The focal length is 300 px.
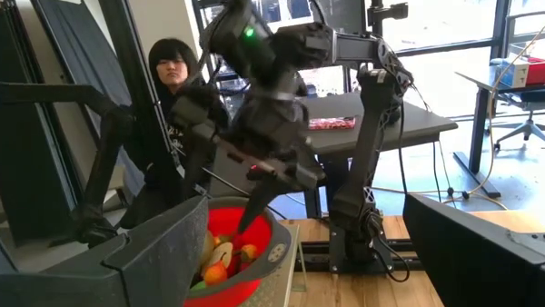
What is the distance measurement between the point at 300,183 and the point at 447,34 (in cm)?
361.5

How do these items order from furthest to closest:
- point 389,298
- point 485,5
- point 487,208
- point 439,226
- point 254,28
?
point 485,5
point 487,208
point 389,298
point 254,28
point 439,226

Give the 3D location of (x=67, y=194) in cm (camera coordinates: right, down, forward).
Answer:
(-167.9, 33.9, 245.5)

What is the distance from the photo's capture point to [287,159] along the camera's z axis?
34.7cm

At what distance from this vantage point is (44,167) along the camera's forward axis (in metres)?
2.38

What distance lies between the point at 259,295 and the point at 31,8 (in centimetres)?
278.0

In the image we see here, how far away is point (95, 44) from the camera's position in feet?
8.81

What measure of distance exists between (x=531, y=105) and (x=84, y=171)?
382.2 centimetres

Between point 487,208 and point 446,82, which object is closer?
point 487,208

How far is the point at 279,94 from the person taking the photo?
337 millimetres

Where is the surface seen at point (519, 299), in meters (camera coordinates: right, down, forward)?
(0.052, 0.031, 0.060)

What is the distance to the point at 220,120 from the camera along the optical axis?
0.32m

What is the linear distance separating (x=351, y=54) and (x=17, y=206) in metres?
3.08

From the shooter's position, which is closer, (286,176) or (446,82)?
(286,176)

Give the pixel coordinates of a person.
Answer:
[173, 68]

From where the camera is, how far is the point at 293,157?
1.136ft

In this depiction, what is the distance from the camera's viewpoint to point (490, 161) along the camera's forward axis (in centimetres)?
248.0

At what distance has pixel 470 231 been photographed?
0.07m
